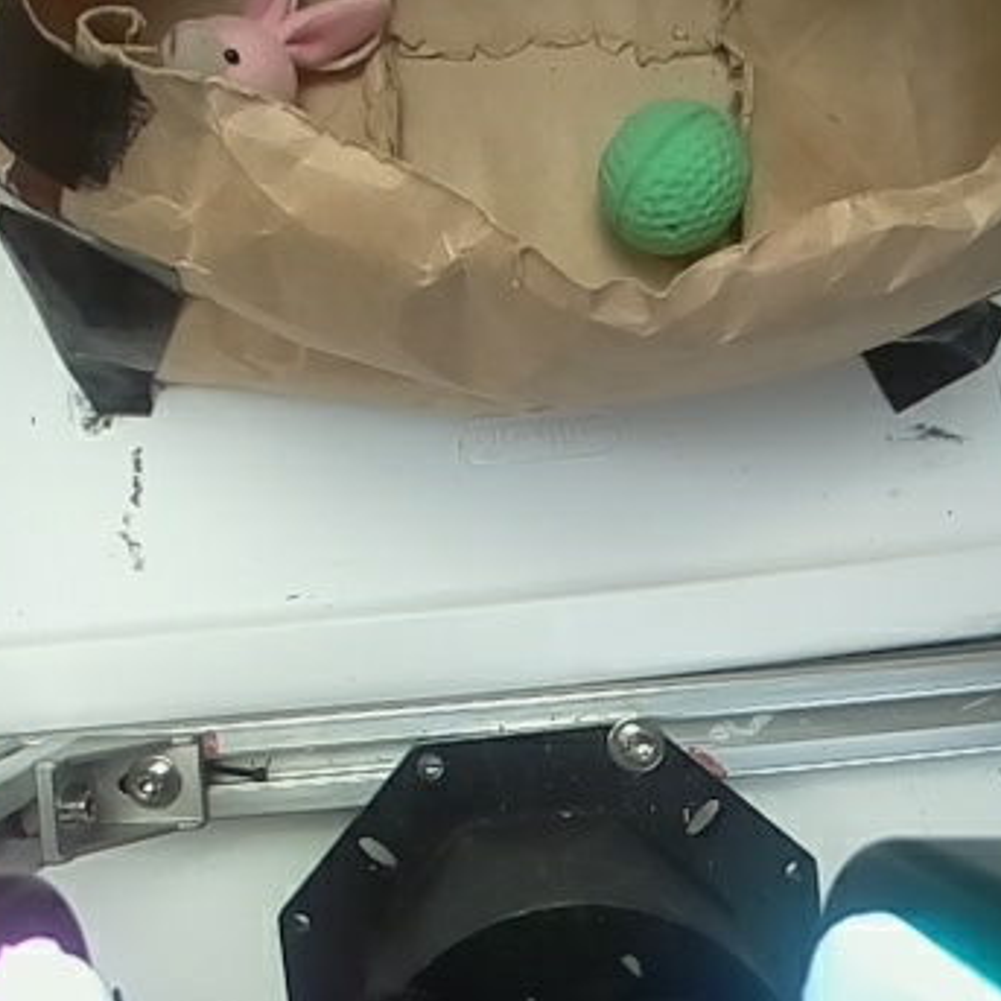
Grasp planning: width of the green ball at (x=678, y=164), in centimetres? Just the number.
3.9

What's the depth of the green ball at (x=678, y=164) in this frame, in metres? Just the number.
0.248

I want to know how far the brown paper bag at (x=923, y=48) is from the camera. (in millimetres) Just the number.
274

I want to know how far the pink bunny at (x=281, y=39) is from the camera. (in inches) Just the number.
10.5

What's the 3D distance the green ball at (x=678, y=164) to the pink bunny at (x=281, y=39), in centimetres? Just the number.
11.7

